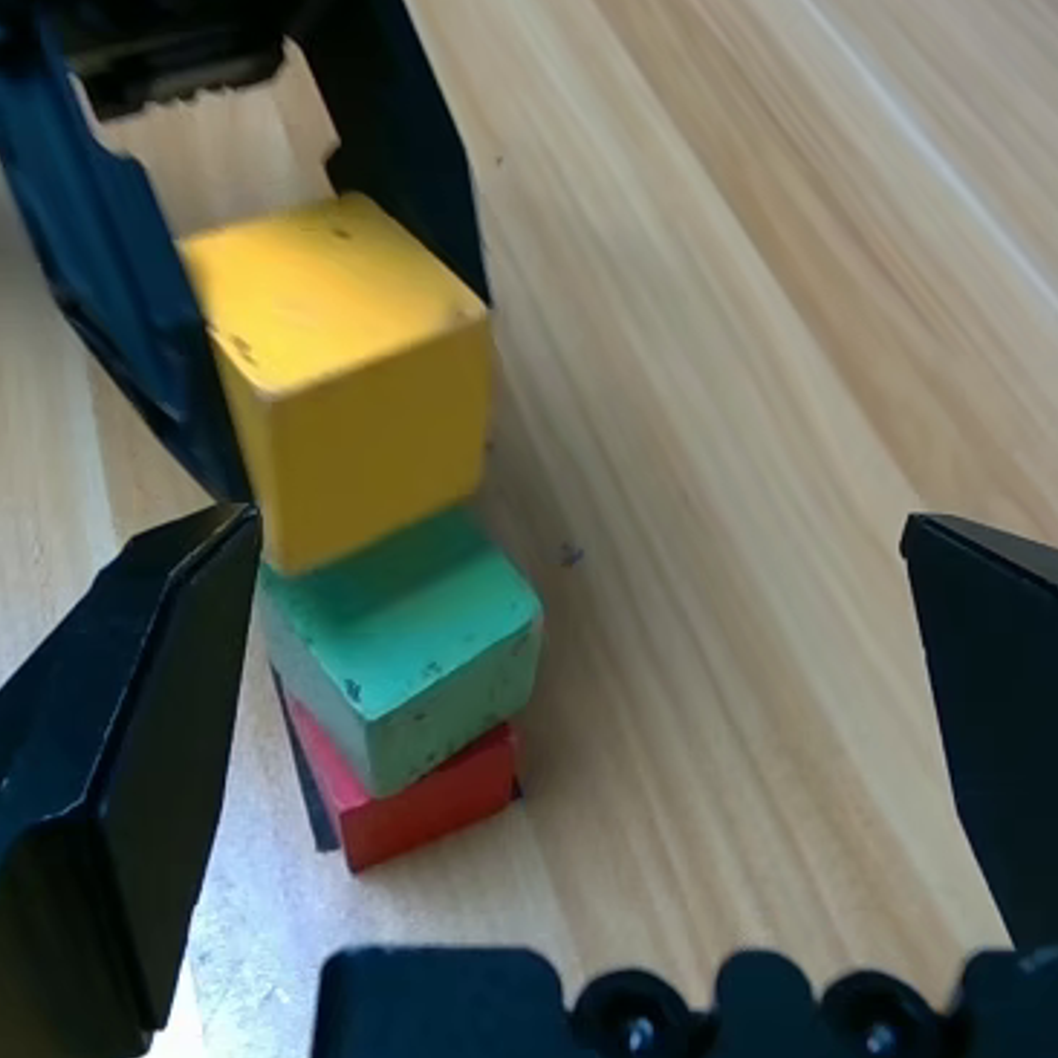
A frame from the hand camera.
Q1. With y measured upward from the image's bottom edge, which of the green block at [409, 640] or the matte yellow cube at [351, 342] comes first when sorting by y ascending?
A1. The green block.

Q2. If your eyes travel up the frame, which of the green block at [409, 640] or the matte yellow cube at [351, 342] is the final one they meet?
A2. The matte yellow cube.

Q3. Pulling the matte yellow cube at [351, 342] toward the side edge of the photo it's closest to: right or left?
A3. Left.

